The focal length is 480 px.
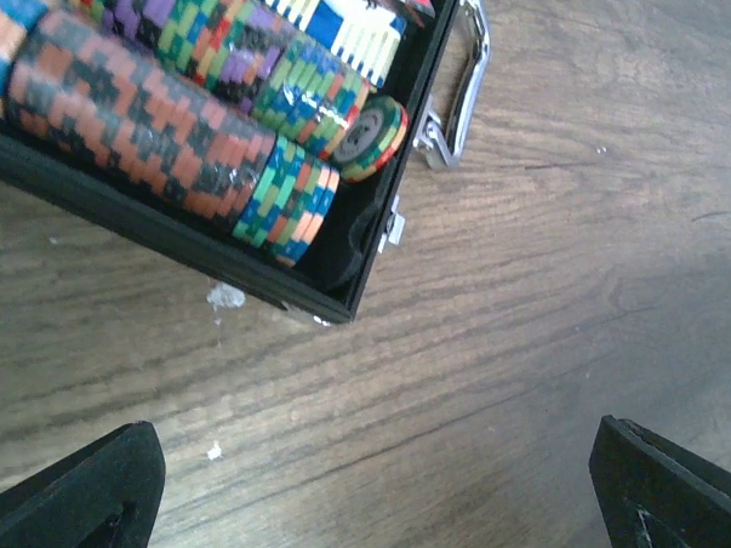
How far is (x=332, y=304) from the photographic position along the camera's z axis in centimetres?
16.7

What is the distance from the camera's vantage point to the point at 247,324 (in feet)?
0.607

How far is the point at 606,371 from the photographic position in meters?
0.287

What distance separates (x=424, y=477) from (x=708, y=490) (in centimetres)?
16.2

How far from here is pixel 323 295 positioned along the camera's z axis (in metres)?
0.167

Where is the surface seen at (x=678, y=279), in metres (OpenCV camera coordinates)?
(0.236, 0.004, 0.350)

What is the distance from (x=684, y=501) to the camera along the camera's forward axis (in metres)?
0.066

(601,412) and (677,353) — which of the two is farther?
(677,353)

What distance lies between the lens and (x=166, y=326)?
0.171 meters

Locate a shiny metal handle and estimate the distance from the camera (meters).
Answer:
[461, 91], 0.261 meters

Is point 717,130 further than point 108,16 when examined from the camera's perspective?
Yes

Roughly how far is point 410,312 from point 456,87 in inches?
5.30

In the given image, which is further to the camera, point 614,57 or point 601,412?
point 614,57

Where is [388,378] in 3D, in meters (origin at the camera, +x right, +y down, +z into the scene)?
(0.010, 0.047, 0.211)

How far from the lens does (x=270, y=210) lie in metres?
0.154

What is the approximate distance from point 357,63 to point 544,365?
185mm

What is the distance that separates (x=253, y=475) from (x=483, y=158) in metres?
0.200

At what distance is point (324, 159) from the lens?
19.9cm
